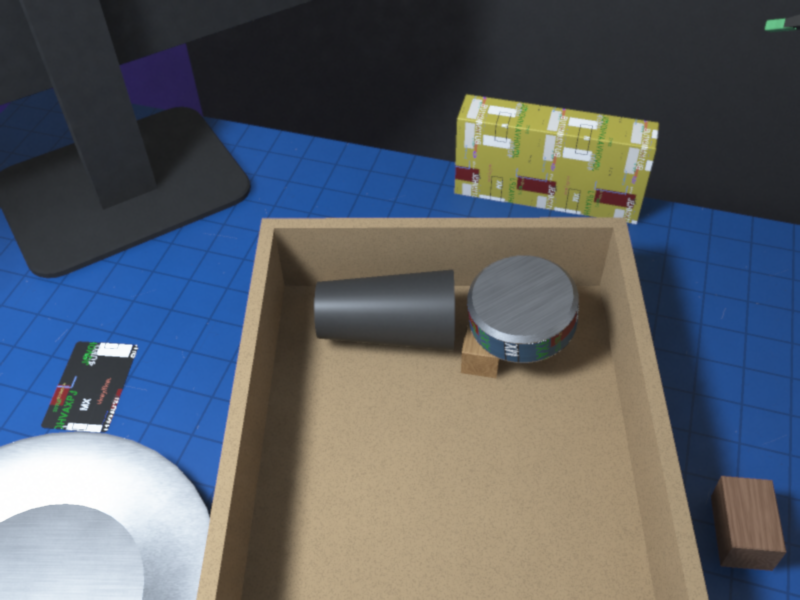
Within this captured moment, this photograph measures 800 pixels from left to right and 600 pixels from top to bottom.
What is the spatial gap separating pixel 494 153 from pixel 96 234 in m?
0.376

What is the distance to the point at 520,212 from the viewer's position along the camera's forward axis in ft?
2.708

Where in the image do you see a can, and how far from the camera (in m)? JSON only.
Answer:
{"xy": [523, 308], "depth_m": 0.656}

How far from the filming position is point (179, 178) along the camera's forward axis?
852 mm

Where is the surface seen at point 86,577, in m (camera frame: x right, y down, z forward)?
(-0.215, 0.191, 0.594)

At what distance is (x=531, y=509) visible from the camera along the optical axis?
2.040ft

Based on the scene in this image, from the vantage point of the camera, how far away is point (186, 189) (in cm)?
84.1

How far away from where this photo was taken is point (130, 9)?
0.738 metres

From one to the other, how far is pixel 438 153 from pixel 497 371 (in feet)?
2.267

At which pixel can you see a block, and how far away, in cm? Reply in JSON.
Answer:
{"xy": [747, 523], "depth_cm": 58.1}

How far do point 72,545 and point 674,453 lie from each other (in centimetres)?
41.9

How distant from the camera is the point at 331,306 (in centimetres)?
68.0

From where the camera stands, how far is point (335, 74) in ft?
4.191

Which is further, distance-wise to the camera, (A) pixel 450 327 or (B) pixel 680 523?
(A) pixel 450 327

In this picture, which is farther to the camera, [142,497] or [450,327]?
[450,327]

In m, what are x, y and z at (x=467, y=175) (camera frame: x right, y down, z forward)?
(0.064, -0.118, 0.822)

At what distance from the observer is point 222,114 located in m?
1.406

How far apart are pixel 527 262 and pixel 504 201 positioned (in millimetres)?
165

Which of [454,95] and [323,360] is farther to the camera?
[454,95]
